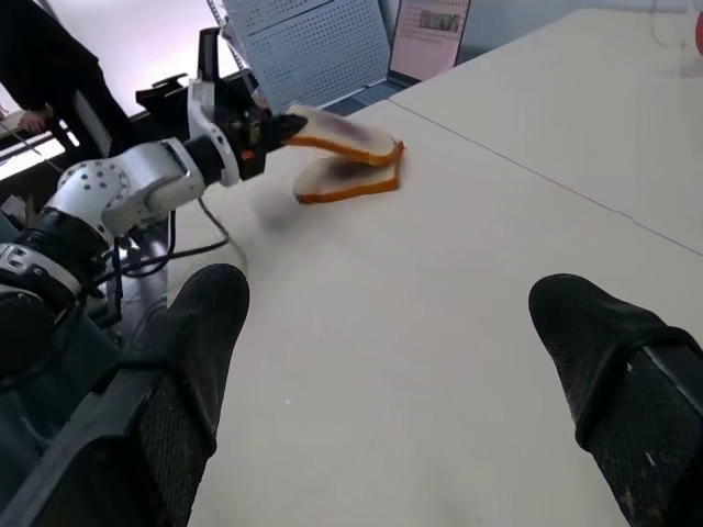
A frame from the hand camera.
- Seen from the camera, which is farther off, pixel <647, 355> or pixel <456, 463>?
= pixel <456, 463>
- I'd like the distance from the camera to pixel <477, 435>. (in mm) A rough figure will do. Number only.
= 244
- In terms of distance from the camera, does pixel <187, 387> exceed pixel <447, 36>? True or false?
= false
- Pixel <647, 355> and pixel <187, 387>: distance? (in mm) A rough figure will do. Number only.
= 72
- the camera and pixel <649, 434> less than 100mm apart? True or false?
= true
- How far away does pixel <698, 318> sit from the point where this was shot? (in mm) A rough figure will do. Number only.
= 260
